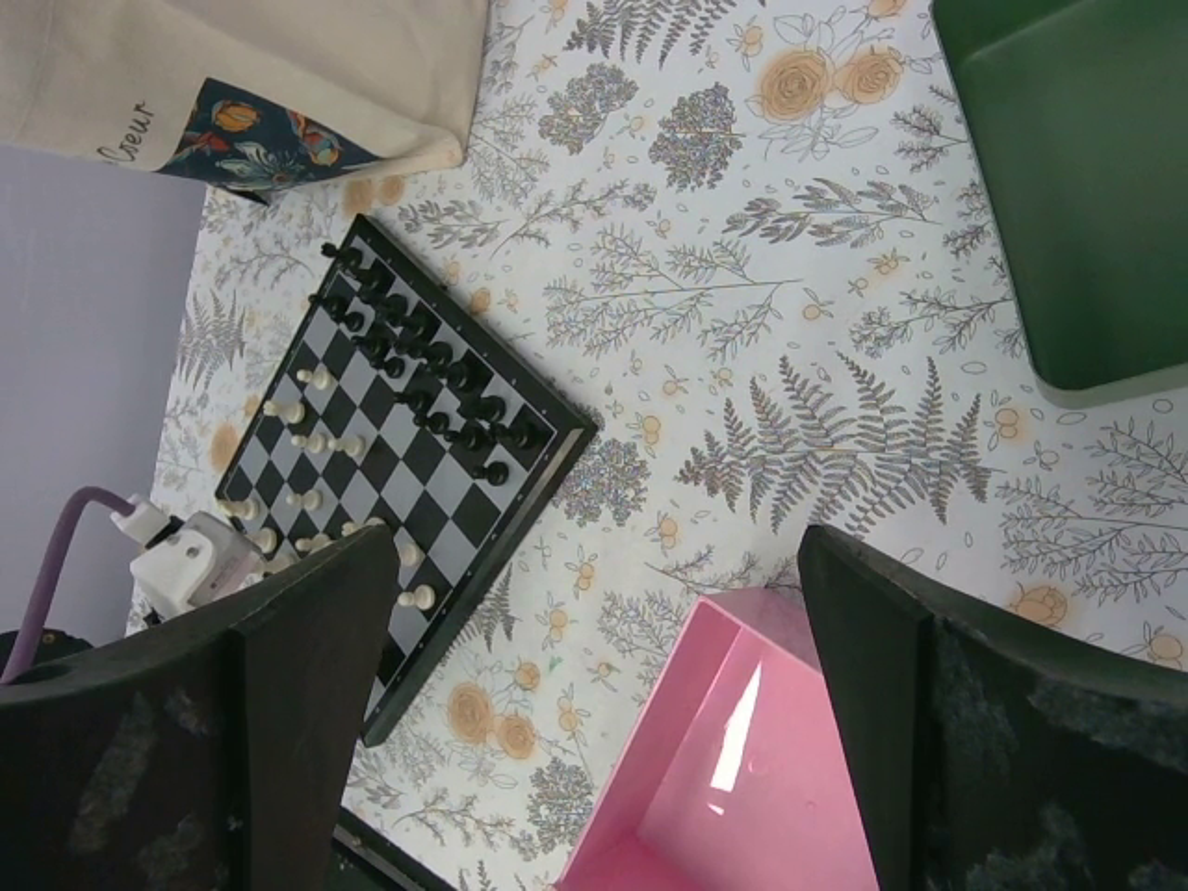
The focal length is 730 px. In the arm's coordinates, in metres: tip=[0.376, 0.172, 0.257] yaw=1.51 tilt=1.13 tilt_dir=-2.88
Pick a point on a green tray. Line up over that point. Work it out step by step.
Green tray: pixel (1070, 84)
Spot straight below the gripper: (875, 561)
Offset right in the image ≈ 0.100 m
Offset up in the image ≈ 0.206 m
Image right, in the arm's axes = (cos(yaw), sin(yaw)) = (cos(1.51), sin(1.51)) = (0.061, 0.998)
Image up, in the arm's axes = (-sin(yaw), cos(yaw)) = (-0.998, 0.061)
Move = offset right × image right + offset up × image up = 0.100 × (0.061, 0.998) + 0.206 × (-0.998, 0.061) = (-0.199, 0.112) m
Target = tip + move = (0.376, 0.172) + (-0.199, 0.112) = (0.177, 0.284) m
Distance to move = √((-0.199)² + 0.112²) = 0.228 m
Lined up to begin with (within 0.02 m)? 0.228 ≥ 0.02, so no
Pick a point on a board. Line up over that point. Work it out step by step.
Board: pixel (414, 481)
Spot straight below the gripper: (875, 561)
Offset right in the image ≈ -0.295 m
Offset up in the image ≈ 0.058 m
Image right, in the arm's axes = (cos(yaw), sin(yaw)) = (cos(1.51), sin(1.51)) = (0.061, 0.998)
Image up, in the arm's axes = (-sin(yaw), cos(yaw)) = (-0.998, 0.061)
Move = offset right × image right + offset up × image up = -0.295 × (0.061, 0.998) + 0.058 × (-0.998, 0.061) = (-0.076, -0.291) m
Target = tip + move = (0.376, 0.172) + (-0.076, -0.291) = (0.300, -0.119) m
Distance to move = √((-0.076)² + (-0.291)²) = 0.301 m
Lined up to begin with (within 0.02 m)? 0.301 ≥ 0.02, so no
